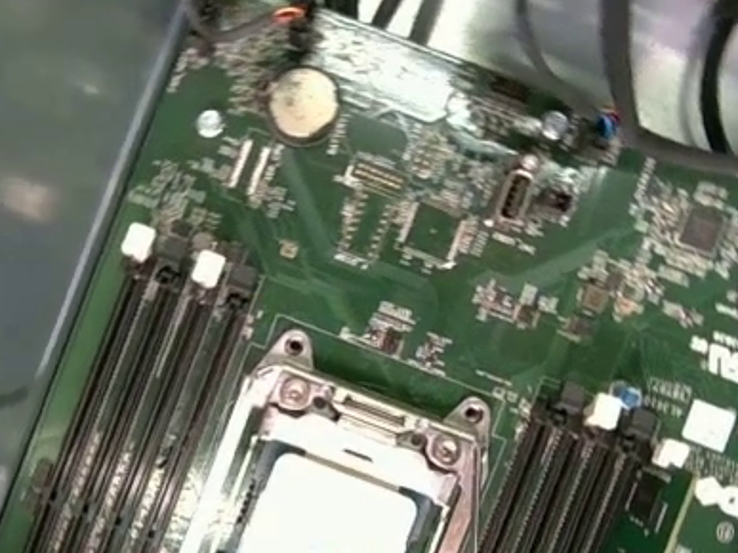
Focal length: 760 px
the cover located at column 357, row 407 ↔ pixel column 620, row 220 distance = 0.095 m.
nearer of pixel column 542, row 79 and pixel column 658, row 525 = Pixel column 658, row 525.
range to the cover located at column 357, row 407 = 0.215 m.
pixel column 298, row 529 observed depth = 0.210 m.
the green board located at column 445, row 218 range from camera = 0.225 m.
